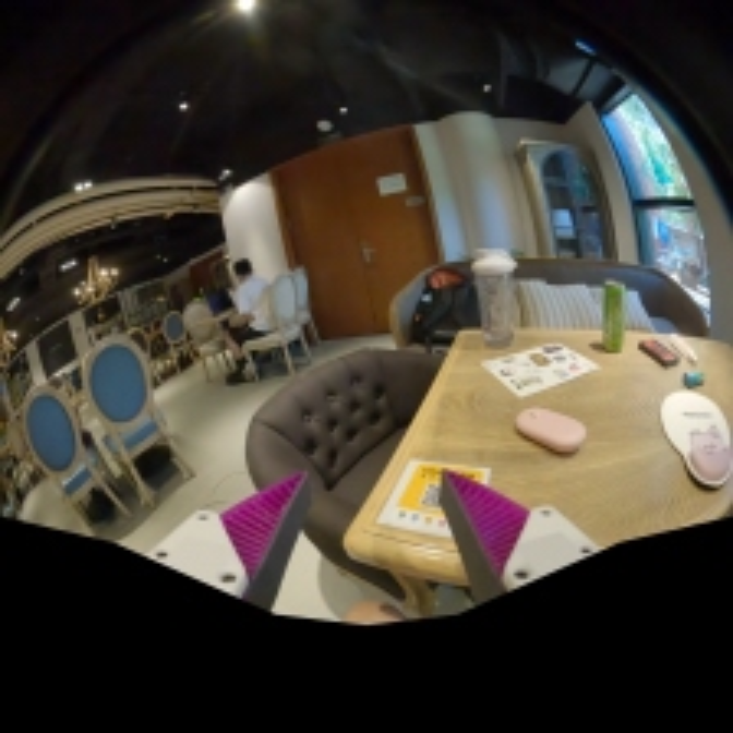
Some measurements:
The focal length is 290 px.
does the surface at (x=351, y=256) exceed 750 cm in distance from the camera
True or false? False
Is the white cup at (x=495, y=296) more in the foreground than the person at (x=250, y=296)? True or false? True
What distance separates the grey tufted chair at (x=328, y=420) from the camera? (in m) 0.720 m from the camera.
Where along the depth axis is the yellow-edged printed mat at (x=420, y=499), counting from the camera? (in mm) Somewhere near 281 mm.
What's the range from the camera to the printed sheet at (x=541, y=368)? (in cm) Approximately 46.8 cm.
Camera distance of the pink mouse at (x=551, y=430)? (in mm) Roughly 293 mm.
